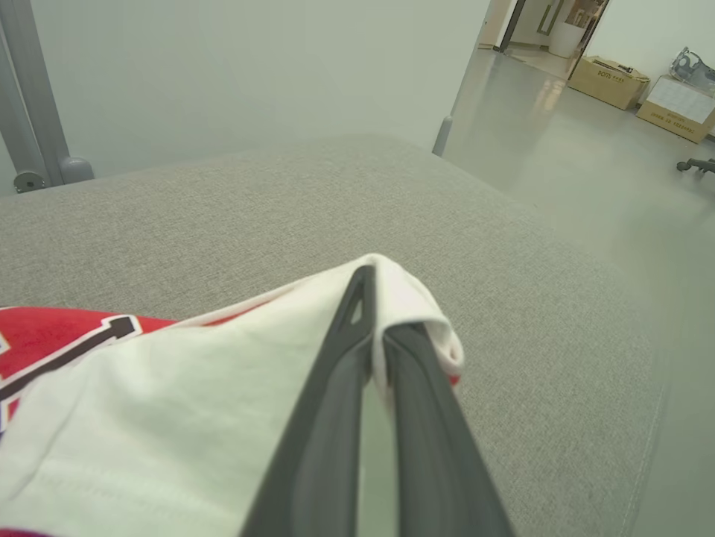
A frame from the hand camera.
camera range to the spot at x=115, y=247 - 24 centimeters
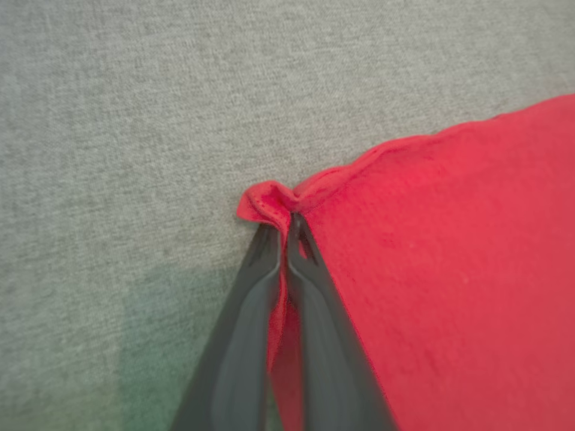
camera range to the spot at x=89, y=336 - 7 centimeters
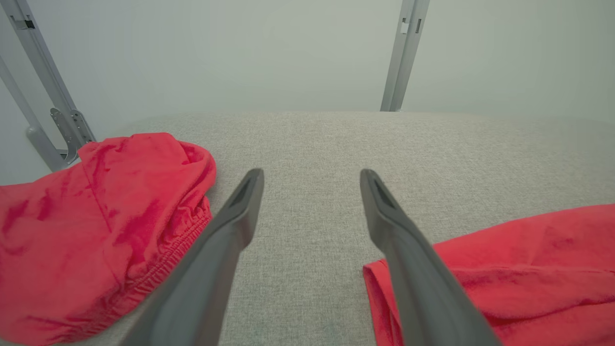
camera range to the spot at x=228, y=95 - 69 centimeters
